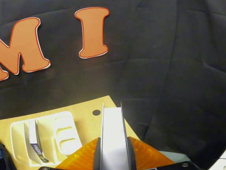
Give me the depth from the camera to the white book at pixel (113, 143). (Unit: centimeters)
12.8 centimeters
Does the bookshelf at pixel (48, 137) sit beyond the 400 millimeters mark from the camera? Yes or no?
yes
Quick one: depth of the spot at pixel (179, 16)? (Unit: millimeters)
623 millimeters
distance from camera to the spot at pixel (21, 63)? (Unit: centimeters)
50.1 centimeters
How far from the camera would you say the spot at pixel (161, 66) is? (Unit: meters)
0.861 meters
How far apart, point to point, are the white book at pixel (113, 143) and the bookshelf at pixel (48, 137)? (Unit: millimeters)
668 millimeters
